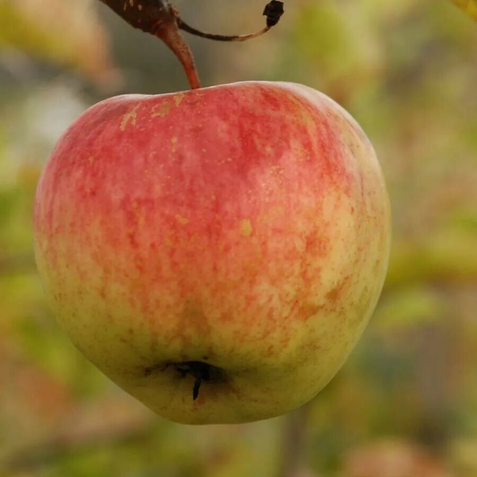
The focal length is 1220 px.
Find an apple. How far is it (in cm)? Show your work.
Location: (214, 246)
Edges: (37, 235), (387, 254)
Span in the image = sqrt((387 - 37)^2 + (254 - 235)^2) = 351 px
True span ≈ 7.0 cm
Depth = focal length * true span / span in the image = 1220 * 7.0 / 351 = 24.3 cm
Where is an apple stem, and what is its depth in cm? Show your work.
Location: (178, 49)
Edges: (163, 21), (200, 87)
Span in the image = sqrt((200 - 163)^2 + (87 - 21)^2) = 76 px
True span ≈ 1.6 cm
Depth = focal length * true span / span in the image = 1220 * 1.6 / 76 = 25.7 cm
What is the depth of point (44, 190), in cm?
25.6
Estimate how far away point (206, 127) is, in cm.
24.3
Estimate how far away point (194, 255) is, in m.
0.238
